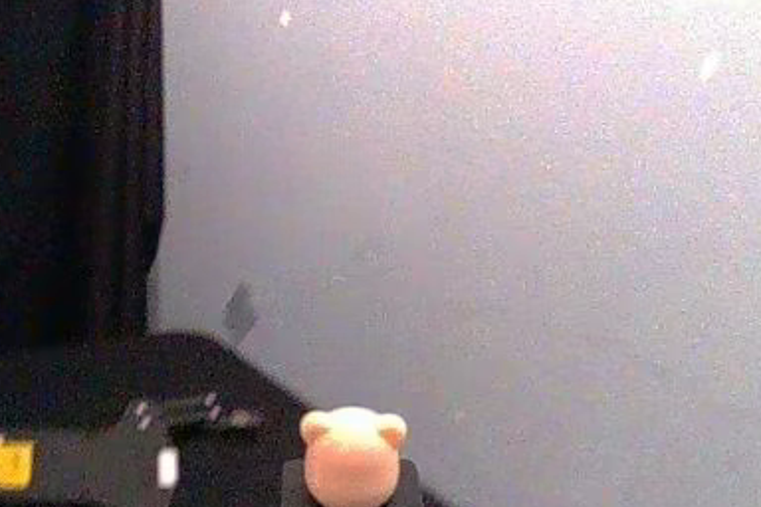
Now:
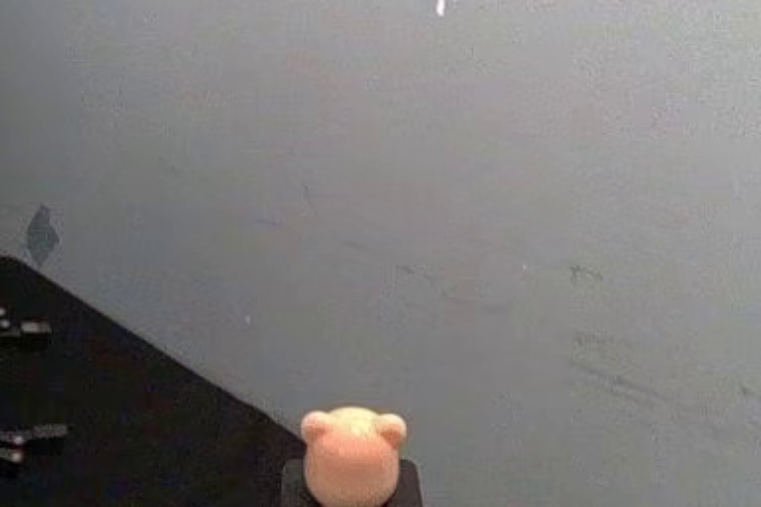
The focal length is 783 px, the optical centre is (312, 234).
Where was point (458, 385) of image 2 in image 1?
out of view
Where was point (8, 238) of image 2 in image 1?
[207, 315]
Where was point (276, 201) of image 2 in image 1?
[498, 285]
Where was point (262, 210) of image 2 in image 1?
[481, 296]
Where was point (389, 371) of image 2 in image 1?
[636, 490]
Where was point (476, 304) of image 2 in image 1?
[756, 417]
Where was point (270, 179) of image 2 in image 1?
[491, 261]
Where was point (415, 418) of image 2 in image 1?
out of view
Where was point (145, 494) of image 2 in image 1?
out of view
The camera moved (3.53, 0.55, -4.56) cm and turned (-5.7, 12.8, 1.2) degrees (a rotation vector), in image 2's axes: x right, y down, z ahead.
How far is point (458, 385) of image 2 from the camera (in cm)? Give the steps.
Match in image 1: out of view, so can't triangulate
Estimated depth ≈ 55.0 cm
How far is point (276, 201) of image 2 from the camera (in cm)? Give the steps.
Match in image 1: (498, 285)
Lens distortion: small
Without the rotation = (498, 285) rotated by (5.7, -12.8, -1.2) degrees = (320, 204)
Parallax in x = 320 − 276 = 44 px
Pixels from centre = 320 − 312 = 8 px
Depth = (focal length × move right − pixels from centre × move ahead) ÷ parallax = (783 × 3.53 − 8 × (-4.56)) ÷ 44 = (2763.99 − (-36.48)) ÷ 44 = 2800.47 ÷ 44 = 63.6 cm
